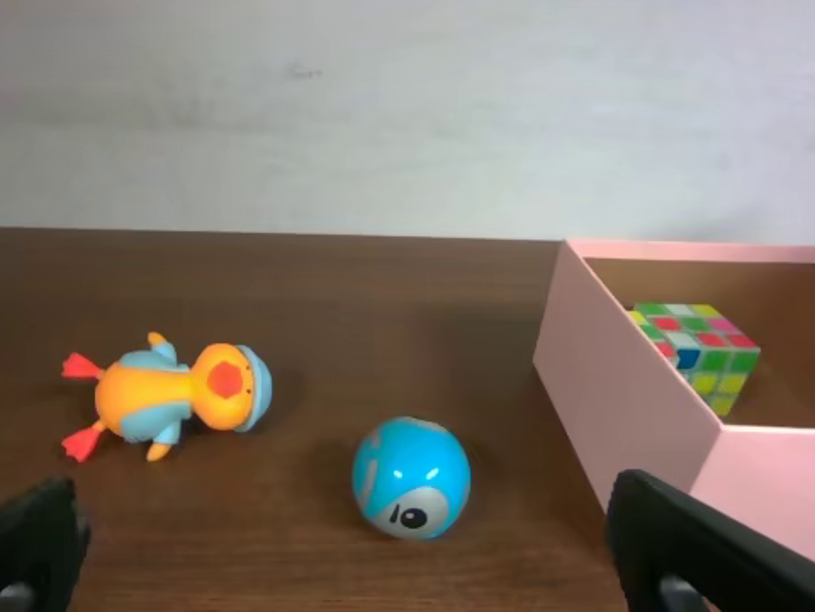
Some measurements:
To shift the view from the multicoloured cube at (691, 332) toward the orange-and-blue toy, should the camera pan left or right?
=> left
From the camera's view, does putting your hand on the left side of the multicoloured cube at (691, 332) and pushing move the multicoloured cube at (691, 332) toward the orange-and-blue toy?
=> no
